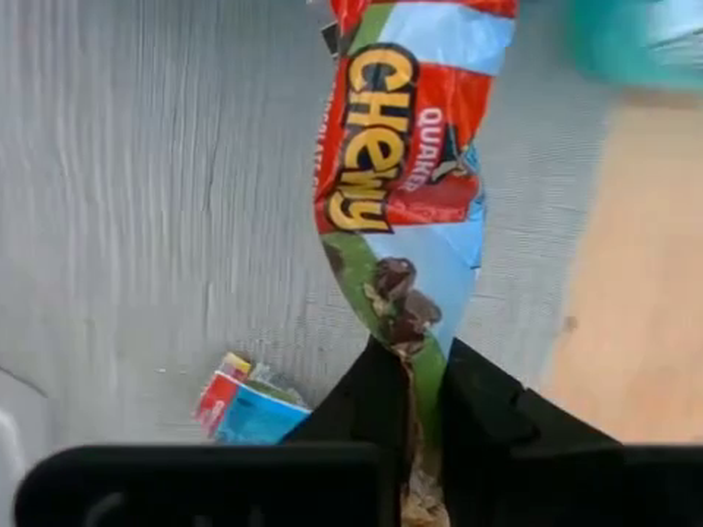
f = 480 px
For this image, determine the depth of the spot at pixel (233, 420). In cm, please.
Answer:
Estimated at 18.4 centimeters.
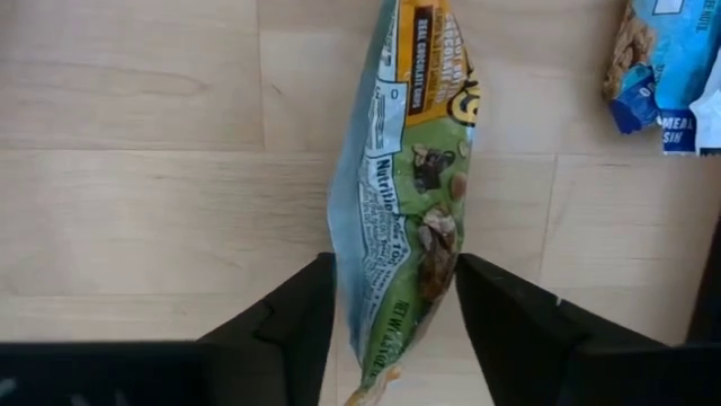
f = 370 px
For this image, determine the depth of the spot at pixel (304, 191). In cm, please.
Answer:
Estimated at 10.7 centimeters.
